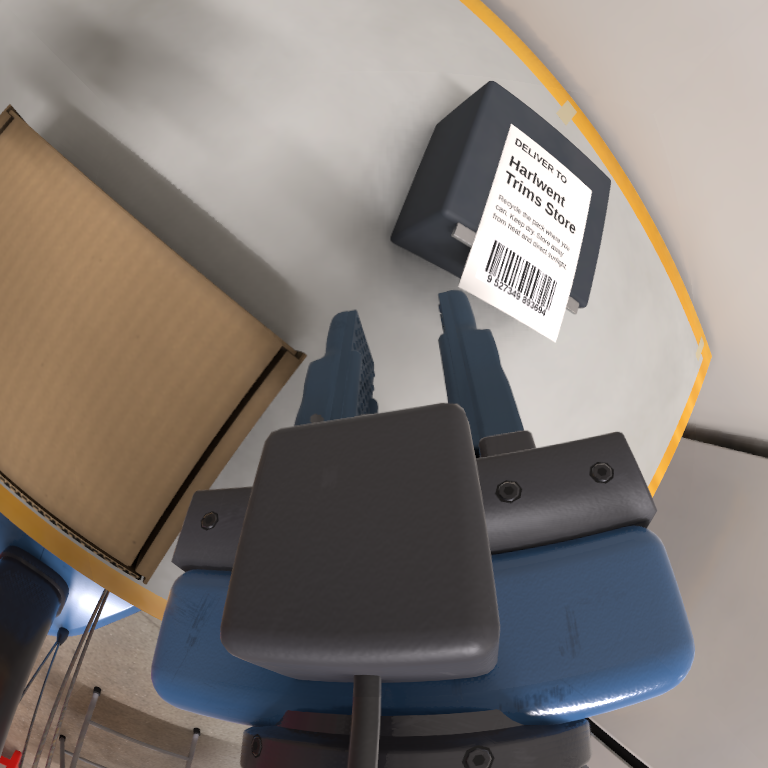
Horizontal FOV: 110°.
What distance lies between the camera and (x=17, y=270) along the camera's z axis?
0.123 meters

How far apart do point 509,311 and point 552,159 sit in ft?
0.360

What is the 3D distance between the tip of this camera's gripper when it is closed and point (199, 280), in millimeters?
92

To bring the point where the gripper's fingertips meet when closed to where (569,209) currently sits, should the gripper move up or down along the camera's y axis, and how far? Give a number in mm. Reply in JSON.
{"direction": "up", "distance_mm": 90}

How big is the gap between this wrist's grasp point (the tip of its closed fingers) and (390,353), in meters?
0.110

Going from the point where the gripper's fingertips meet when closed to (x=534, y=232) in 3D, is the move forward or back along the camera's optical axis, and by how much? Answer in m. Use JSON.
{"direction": "forward", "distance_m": 0.052}

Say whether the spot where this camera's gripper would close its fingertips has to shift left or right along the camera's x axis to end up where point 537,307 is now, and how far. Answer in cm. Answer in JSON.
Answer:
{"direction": "right", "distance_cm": 8.0}

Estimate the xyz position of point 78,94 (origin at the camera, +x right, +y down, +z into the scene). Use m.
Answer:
(-0.205, -0.195, 0.160)

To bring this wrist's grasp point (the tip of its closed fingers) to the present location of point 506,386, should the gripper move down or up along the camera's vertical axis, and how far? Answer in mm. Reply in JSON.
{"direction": "down", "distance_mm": 22}

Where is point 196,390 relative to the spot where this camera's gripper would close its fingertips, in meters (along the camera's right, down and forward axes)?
(-0.091, 0.024, 0.007)

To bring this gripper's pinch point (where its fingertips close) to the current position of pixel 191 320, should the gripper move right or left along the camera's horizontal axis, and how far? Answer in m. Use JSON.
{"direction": "left", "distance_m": 0.092}

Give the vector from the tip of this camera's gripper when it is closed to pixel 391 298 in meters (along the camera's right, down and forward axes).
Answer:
(-0.003, -0.036, 0.105)

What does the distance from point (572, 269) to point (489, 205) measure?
7.1cm

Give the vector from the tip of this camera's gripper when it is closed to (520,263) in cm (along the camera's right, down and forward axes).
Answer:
(6.8, -4.6, 5.1)

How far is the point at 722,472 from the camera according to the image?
0.544 metres

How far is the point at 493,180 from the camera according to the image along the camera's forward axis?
195 millimetres

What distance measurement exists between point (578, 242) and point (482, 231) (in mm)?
78

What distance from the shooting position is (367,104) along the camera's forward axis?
9.33 inches

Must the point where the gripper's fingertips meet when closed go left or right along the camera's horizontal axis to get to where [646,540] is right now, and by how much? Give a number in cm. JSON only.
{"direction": "right", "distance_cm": 3.4}

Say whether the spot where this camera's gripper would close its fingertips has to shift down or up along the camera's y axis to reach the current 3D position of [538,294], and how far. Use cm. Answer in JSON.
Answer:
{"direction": "up", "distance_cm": 3.0}
